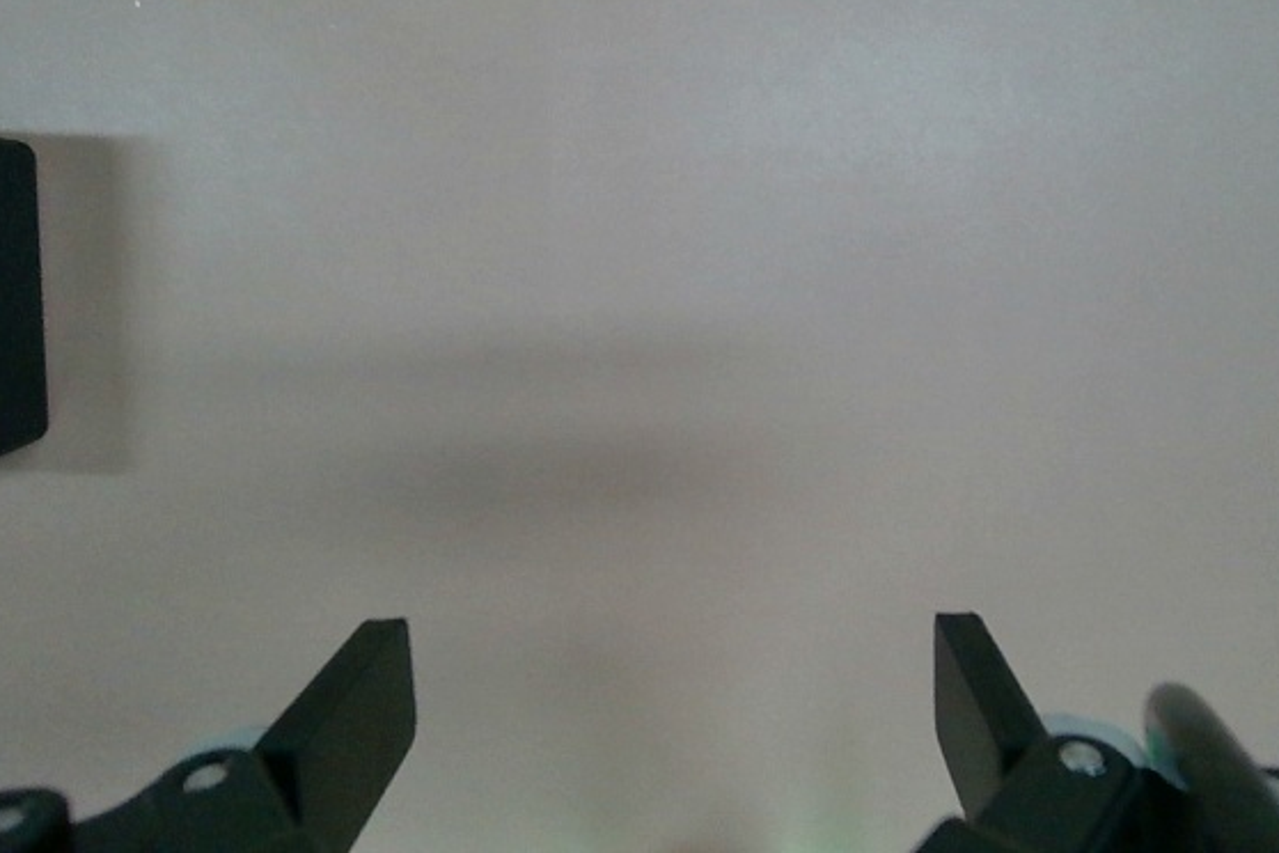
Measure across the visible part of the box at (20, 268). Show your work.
Real size ≈ 22.4 cm
Edges: (20, 141), (20, 448)
Size in pixels = 448 - 141 = 307 px
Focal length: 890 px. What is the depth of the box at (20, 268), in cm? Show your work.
Distance from the camera = focal length · real size / size in pixels = 890 · 22.4 / 307 = 64.9 cm
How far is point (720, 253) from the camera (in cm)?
64.4
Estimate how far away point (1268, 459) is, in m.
0.65
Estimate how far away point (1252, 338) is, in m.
0.64
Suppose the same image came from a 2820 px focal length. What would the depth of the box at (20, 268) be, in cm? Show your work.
Distance from the camera = focal length · real size / size in pixels = 2820 · 22.4 / 307 = 205.8 cm
